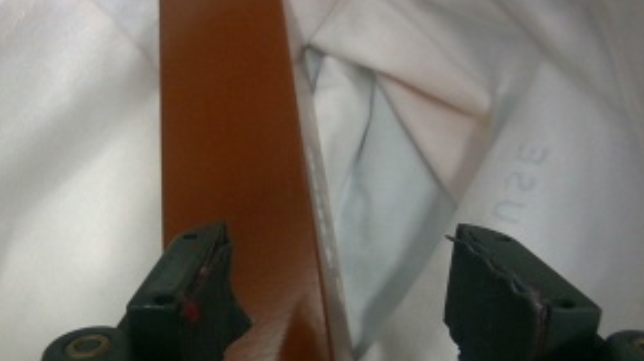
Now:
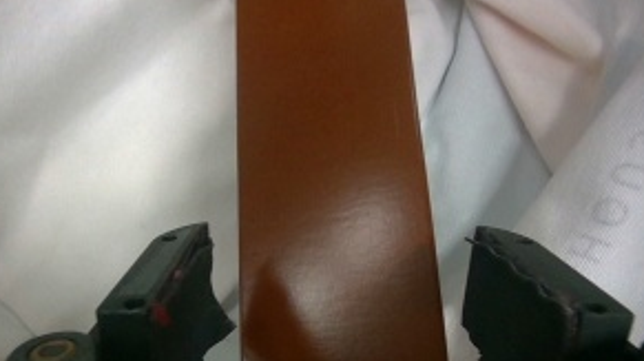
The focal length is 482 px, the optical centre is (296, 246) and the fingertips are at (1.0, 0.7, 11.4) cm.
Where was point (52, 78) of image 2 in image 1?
[14, 171]
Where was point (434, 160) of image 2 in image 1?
[360, 211]
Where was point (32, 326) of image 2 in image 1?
out of view
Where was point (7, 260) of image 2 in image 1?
out of view
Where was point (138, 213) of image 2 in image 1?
[96, 282]
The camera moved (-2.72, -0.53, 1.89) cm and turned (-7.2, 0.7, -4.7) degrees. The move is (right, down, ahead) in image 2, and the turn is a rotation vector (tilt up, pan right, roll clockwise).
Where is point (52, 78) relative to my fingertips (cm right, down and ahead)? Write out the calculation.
In image 1: (14, 171)
Lens distortion: small
Without the rotation = (14, 171) rotated by (7.2, -0.7, 4.7) degrees = (7, 82)
Parallax in x = 7 - 52 = -45 px
Pixels from centre = 7 - 296 = -289 px
Depth = (focal length × move right - pixels from centre × move ahead) / parallax = (482 × (-2.72) - (-289) × 1.89) / (-45) = (-1311.04 - (-546.21)) / (-45) = -764.83 / (-45) = 17.0 cm
Right of the camera = (x - centre x) × depth / focal length = (52 - 296) × 17.0 / 482 = -8.6 cm
Down from the camera = (y - centre y) × depth / focal length = (78 - 246) × 17.0 / 482 = -5.9 cm
Offset = (right, down, depth) - fingertips = (-8.6, -5.9, 17.0) - (1.0, 0.7, 11.4) = (-9.6, -6.6, 5.6) cm
If I closed now, would that point be between the fingertips? no
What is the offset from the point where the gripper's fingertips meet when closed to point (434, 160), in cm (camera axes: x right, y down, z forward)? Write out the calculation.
In image 1: (360, 211)
Lens distortion: small
Without the rotation = (360, 211) rotated by (7.2, -0.7, 4.7) degrees = (360, 155)
Parallax in x = 360 - 434 = -74 px
Pixels from centre = 360 - 296 = 64 px
Depth = (focal length × move right - pixels from centre × move ahead) / parallax = (482 × (-2.72) - 64 × 1.89) / (-74) = (-1311.04 - 120.96) / (-74) = -1432 / (-74) = 19.4 cm
Right of the camera = (x - centre x) × depth / focal length = (434 - 296) × 19.4 / 482 = 5.6 cm
Down from the camera = (y - centre y) × depth / focal length = (160 - 246) × 19.4 / 482 = -3.5 cm
Offset = (right, down, depth) - fingertips = (5.6, -3.5, 19.4) - (1.0, 0.7, 11.4) = (4.6, -4.2, 8.0) cm
If I closed now, would that point be between the fingertips? no
